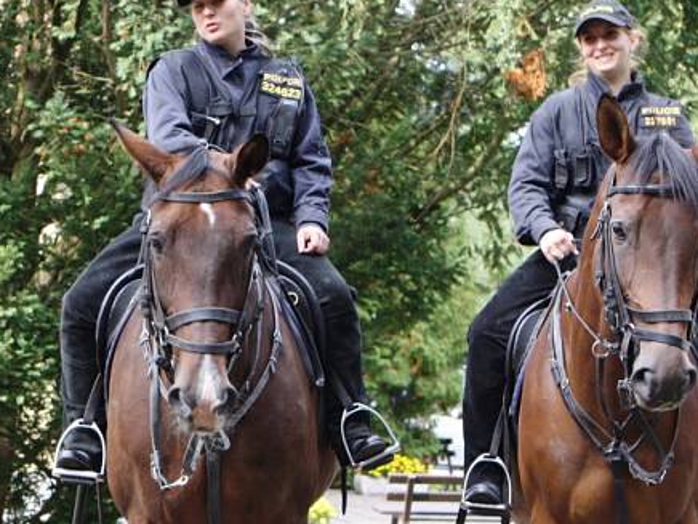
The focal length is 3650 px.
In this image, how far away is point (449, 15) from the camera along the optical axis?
26865 millimetres

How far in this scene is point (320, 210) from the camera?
14830 mm

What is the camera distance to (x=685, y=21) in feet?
107

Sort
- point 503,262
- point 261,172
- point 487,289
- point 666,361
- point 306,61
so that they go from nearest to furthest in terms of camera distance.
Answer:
point 666,361
point 261,172
point 306,61
point 503,262
point 487,289

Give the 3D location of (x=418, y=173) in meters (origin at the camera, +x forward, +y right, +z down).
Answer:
(27.98, 0.53, -0.67)

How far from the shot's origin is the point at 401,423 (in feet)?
222

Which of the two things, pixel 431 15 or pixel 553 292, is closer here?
pixel 553 292

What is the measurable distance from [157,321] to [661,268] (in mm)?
1684

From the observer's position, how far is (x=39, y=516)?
27.7 meters

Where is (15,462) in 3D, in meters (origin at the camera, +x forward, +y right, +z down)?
(26.66, -2.44, 1.46)

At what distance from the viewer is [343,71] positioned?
2462 cm

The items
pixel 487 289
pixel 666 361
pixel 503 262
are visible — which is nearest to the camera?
pixel 666 361

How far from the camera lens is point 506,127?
1072 inches

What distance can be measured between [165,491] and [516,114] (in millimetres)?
13730

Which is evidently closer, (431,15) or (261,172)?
(261,172)

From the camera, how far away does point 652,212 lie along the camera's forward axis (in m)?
12.1

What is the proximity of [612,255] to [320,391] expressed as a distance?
8.06ft

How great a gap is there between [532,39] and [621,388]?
1277 cm

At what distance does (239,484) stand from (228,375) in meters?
0.99

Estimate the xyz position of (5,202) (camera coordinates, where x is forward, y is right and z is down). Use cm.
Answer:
(2524, -238, -41)

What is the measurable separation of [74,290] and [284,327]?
117cm

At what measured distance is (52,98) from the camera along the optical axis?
82.6 feet

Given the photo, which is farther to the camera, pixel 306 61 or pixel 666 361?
pixel 306 61
